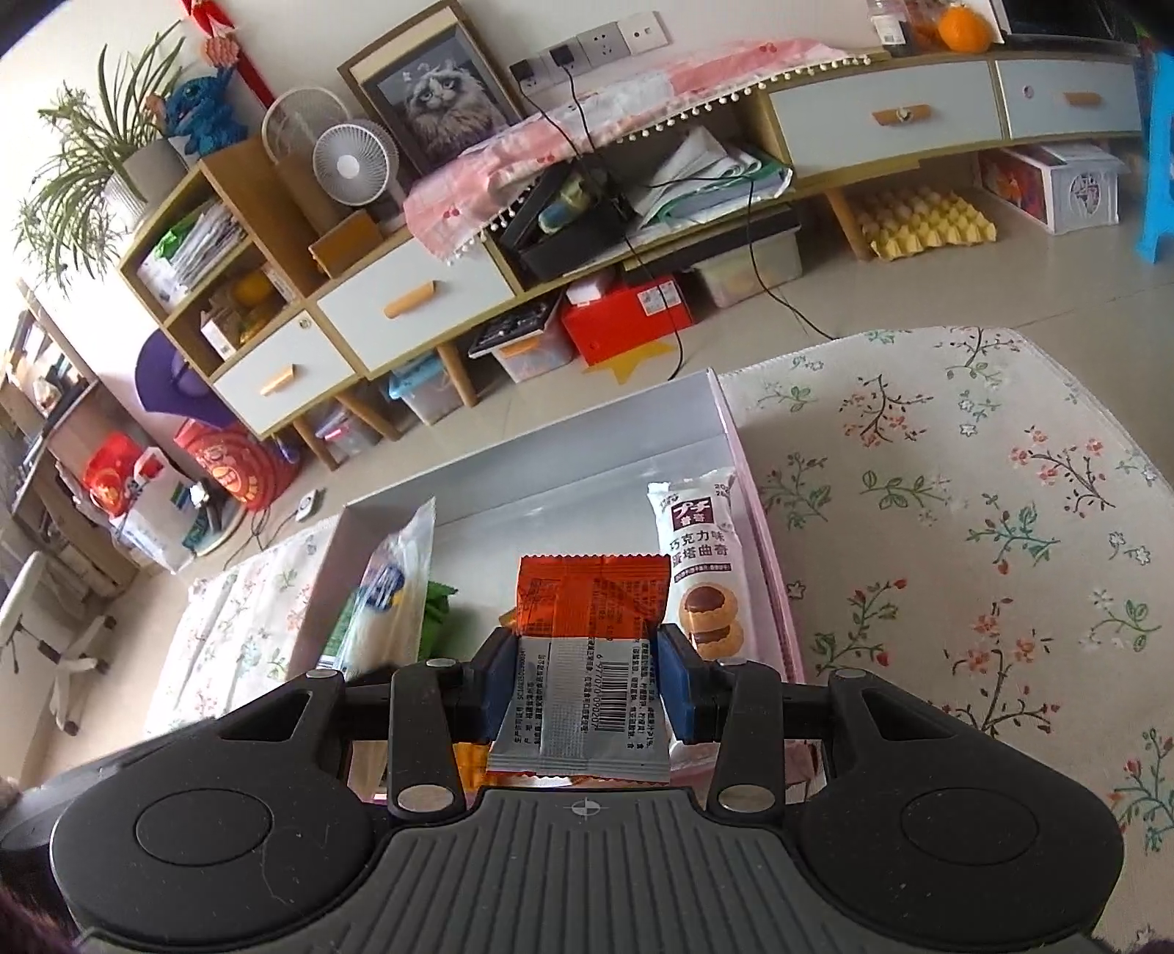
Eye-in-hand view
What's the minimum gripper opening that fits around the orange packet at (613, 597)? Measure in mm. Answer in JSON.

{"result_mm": 20}

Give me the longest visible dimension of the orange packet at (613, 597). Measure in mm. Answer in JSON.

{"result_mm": 35}

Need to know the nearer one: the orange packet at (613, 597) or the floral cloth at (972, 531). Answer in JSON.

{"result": "orange packet"}

